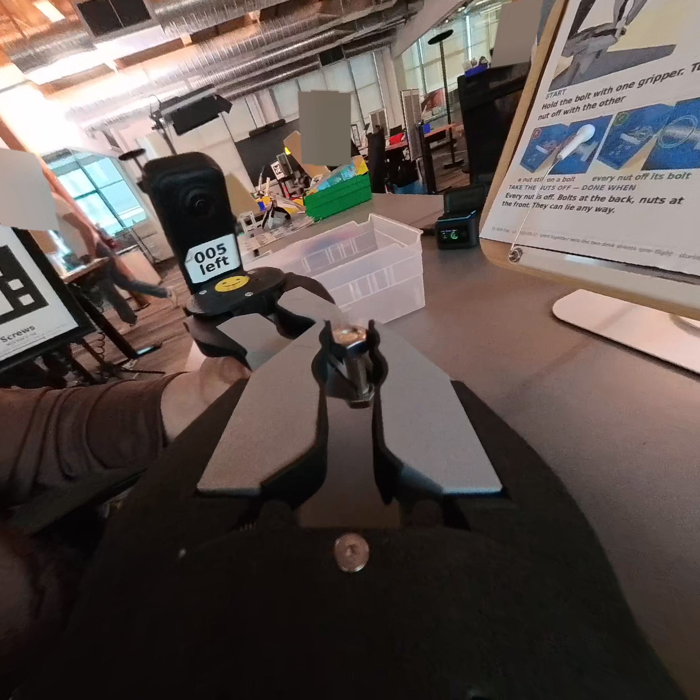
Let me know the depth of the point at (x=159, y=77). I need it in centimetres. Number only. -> 436.2
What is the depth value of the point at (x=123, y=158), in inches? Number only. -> 167.2
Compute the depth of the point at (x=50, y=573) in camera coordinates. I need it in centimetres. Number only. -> 27.4
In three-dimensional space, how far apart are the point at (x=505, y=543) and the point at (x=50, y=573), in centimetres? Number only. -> 41.6
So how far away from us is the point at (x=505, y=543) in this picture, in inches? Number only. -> 2.1
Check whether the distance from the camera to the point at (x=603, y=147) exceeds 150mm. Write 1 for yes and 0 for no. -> 1
